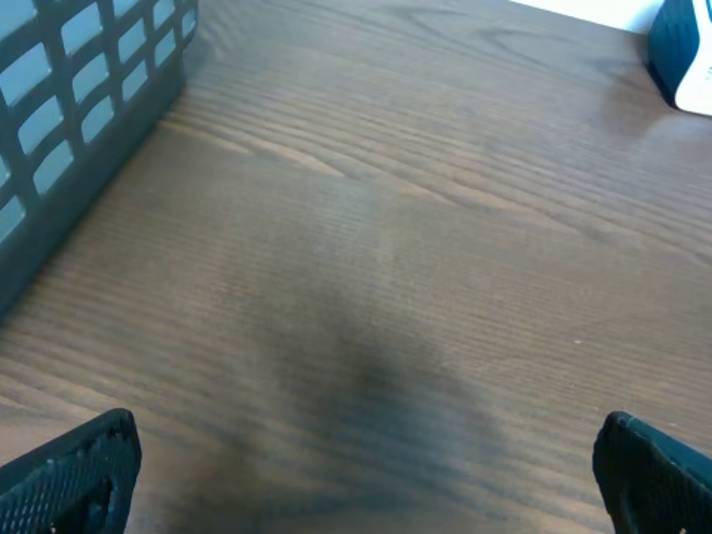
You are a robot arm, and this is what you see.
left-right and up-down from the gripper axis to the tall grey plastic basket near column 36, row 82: 11.7 centimetres left and 5.7 centimetres up
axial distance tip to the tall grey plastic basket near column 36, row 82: 11.3 centimetres
